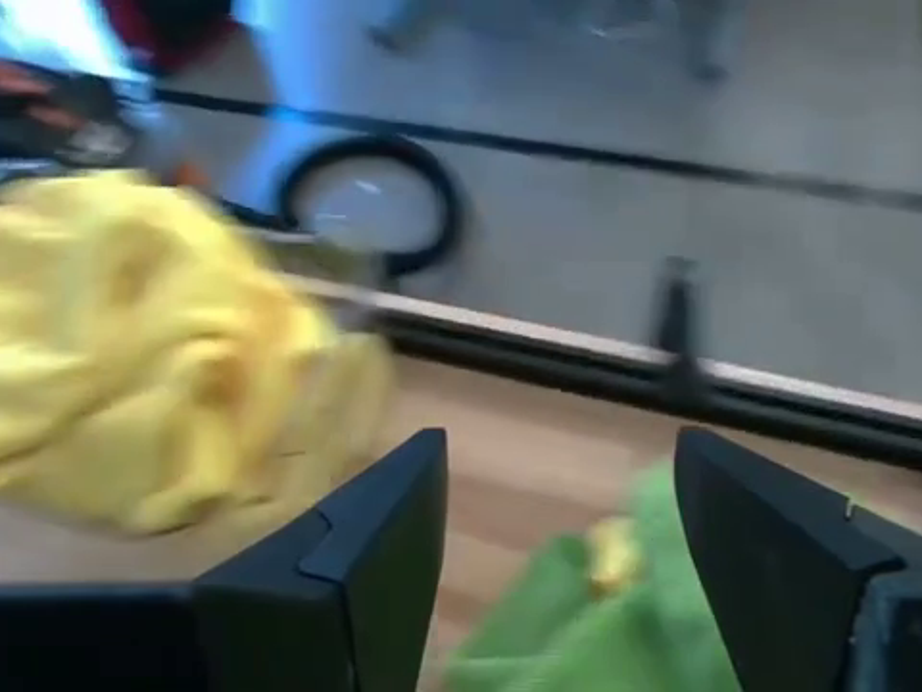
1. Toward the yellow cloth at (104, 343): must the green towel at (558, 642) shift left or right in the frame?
left
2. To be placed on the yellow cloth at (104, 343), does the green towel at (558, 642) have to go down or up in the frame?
up
